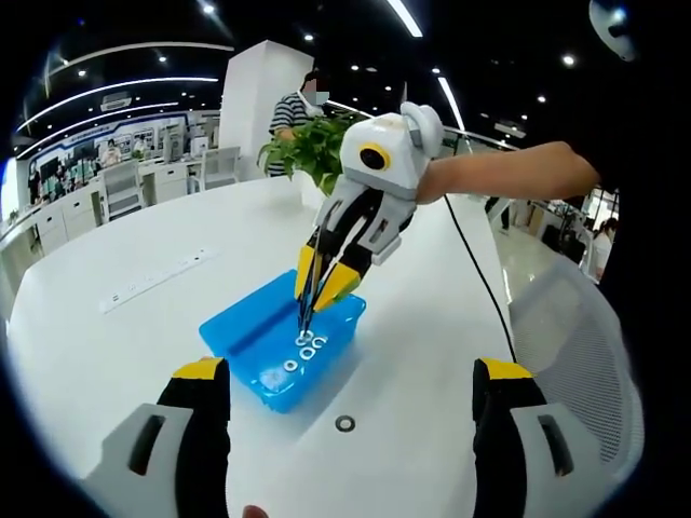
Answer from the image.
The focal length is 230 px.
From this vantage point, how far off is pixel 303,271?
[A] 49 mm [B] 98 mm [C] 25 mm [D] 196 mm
D
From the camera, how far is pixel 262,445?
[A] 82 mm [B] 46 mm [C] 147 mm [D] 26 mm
C
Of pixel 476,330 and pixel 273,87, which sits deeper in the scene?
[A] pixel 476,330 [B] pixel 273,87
B
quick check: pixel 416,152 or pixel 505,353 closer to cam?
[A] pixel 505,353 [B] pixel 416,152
B
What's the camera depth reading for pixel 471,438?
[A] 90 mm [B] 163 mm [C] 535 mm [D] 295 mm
B
